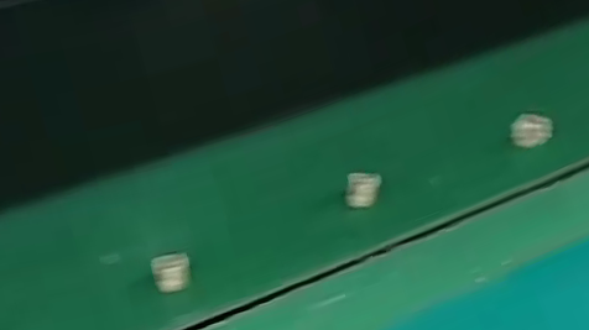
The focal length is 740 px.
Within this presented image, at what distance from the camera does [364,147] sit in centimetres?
62.2

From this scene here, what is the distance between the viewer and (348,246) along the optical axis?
0.590 metres

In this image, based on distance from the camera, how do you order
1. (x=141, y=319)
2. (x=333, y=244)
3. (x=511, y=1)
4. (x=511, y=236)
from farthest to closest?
1. (x=511, y=1)
2. (x=333, y=244)
3. (x=511, y=236)
4. (x=141, y=319)

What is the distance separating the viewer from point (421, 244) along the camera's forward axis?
492 millimetres

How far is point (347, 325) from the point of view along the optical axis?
479 mm

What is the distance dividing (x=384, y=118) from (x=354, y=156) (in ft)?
0.139

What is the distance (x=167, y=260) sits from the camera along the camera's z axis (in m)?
0.454

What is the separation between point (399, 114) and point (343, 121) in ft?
0.154

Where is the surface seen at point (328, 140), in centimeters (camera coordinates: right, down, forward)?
(2.9, -2.1, 62.9)

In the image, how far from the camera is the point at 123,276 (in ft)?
1.511

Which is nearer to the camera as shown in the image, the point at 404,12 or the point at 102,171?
the point at 102,171

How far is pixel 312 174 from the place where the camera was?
0.619 meters

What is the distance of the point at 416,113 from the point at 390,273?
0.189 metres

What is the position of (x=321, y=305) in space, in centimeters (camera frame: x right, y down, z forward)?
(1.7, 9.1, 47.6)

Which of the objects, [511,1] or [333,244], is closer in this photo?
[333,244]

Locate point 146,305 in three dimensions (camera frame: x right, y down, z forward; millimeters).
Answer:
(-92, 88, 455)

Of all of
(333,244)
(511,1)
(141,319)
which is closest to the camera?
(141,319)

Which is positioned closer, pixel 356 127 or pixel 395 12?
pixel 356 127

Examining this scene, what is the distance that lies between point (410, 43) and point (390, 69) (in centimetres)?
6.6

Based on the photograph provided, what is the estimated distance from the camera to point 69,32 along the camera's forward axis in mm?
622

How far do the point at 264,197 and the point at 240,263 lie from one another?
0.205ft

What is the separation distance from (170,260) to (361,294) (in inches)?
4.98

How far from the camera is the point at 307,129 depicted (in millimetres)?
634
